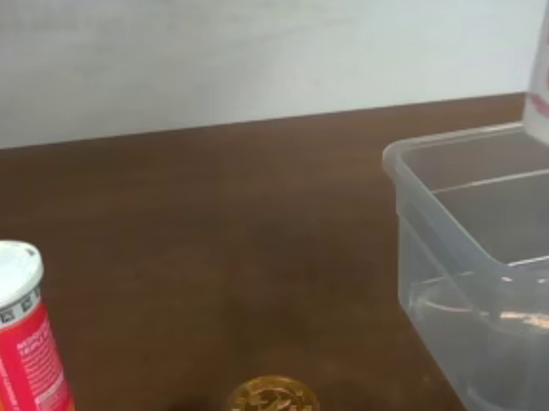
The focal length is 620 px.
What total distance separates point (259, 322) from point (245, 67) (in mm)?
309

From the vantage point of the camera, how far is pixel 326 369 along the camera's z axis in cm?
33.7

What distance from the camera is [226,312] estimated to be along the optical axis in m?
0.38

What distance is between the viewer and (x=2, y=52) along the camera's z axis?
56.2 cm

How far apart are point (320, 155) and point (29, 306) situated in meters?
0.39

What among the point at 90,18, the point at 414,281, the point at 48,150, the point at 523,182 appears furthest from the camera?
the point at 48,150

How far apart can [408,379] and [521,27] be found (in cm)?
43.9

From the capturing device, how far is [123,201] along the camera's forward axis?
1.657 feet

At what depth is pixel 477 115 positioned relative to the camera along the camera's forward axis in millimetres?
618

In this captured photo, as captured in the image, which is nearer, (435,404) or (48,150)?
(435,404)

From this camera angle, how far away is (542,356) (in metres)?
0.28

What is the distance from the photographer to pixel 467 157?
0.35 meters

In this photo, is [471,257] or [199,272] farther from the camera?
[199,272]

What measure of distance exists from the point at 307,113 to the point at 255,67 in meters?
0.07

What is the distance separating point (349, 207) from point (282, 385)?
0.24 metres

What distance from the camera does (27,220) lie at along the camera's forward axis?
485 millimetres

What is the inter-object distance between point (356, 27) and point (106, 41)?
23.9 centimetres

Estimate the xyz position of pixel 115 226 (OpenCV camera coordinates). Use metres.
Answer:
(-0.122, 0.016, 0.473)

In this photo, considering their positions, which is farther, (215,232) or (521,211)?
(215,232)

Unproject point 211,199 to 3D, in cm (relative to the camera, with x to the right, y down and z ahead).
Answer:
(-5.1, -0.5, 50.1)

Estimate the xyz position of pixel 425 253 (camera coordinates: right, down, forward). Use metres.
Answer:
(0.075, 0.024, 0.311)

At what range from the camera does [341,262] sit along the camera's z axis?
16.48 inches

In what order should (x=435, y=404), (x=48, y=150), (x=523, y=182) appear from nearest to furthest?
1. (x=435, y=404)
2. (x=523, y=182)
3. (x=48, y=150)
